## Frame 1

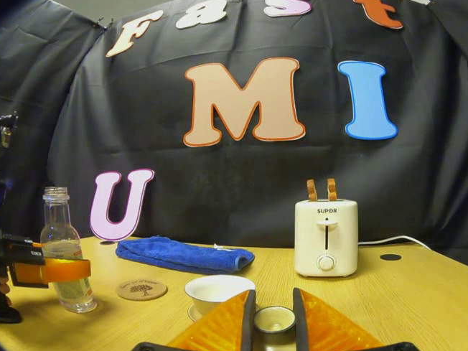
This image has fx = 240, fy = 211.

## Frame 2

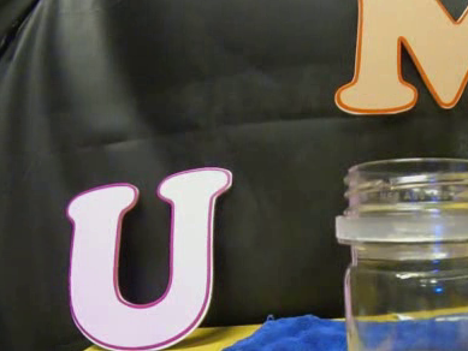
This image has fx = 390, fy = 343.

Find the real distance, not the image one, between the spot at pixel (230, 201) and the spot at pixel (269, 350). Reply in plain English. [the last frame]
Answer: approx 0.272 meters
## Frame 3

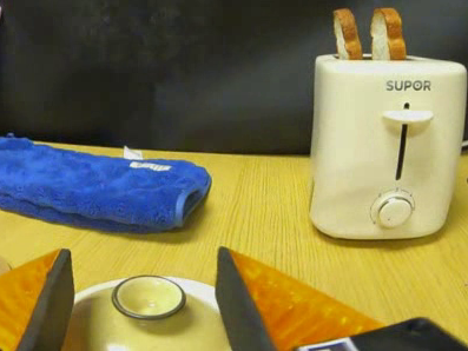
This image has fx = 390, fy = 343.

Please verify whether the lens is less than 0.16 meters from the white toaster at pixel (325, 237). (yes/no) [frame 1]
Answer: No
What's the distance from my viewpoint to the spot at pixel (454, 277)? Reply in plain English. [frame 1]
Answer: Roughly 0.231 meters from the viewpoint.
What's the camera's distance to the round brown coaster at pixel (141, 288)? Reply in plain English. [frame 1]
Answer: The depth is 0.349 meters.
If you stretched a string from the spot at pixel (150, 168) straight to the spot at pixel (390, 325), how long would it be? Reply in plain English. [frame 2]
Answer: I get 0.547 meters.
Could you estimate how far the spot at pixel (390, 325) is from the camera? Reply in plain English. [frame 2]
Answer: 0.068 meters.
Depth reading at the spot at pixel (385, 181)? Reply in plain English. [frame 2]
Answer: Close to 0.075 meters.
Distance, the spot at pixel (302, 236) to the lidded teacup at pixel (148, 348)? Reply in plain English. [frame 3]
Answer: Best guess: 0.237 meters.
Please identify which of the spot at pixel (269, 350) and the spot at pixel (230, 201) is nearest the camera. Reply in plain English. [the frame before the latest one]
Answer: That's the spot at pixel (269, 350).
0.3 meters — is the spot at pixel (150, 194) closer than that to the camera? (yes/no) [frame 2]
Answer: No
